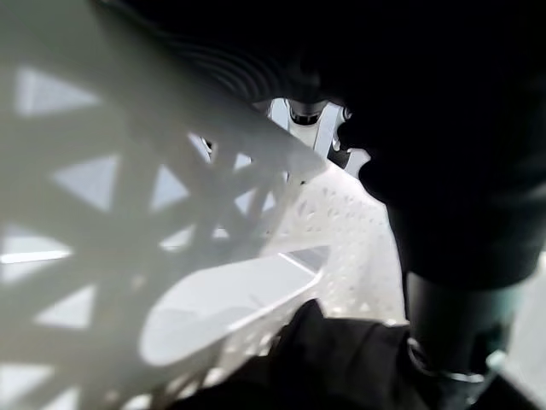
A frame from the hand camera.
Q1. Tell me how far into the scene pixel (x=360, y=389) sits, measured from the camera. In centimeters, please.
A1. about 12.4 cm

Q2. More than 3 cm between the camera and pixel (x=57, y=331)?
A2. yes

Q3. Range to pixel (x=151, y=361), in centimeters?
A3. about 9.9 cm

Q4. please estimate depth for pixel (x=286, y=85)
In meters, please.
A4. about 0.065 m

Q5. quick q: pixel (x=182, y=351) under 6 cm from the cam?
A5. no

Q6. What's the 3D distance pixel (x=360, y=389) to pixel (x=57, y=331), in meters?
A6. about 0.120 m

